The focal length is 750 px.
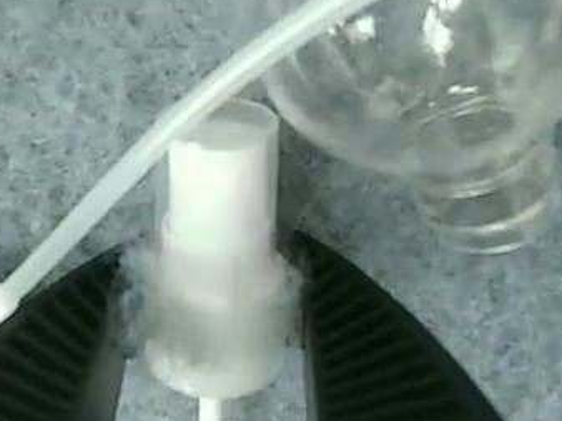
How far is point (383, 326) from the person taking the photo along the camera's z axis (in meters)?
0.11

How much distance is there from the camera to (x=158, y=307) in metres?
0.11

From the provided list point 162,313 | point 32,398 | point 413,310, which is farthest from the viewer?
point 413,310

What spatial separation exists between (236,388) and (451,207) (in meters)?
0.04

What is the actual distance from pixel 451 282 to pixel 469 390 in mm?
44

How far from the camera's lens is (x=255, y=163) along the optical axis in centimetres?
10.4

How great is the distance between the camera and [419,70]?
0.12m

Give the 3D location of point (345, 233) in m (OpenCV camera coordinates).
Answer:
(0.011, 0.004, 0.131)

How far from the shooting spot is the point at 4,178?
0.377 ft

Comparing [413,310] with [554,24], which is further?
[413,310]

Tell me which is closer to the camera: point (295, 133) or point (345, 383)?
point (345, 383)

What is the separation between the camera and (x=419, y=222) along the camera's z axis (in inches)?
5.19

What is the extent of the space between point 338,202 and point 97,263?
0.04 meters

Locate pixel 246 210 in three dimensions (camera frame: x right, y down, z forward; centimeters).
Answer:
(-0.5, 0.0, 10.7)

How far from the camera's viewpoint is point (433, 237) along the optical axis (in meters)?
0.13

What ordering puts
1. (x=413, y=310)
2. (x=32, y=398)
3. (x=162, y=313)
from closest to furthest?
(x=32, y=398) → (x=162, y=313) → (x=413, y=310)

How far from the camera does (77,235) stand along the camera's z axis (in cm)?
12.0

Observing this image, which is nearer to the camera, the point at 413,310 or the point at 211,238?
the point at 211,238

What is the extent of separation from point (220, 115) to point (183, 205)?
0.01 metres

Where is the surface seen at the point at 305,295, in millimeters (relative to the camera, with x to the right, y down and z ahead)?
(4, 13, 117)

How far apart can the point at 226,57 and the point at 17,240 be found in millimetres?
46

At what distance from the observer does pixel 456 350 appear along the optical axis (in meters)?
0.15

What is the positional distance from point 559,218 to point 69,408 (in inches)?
3.49
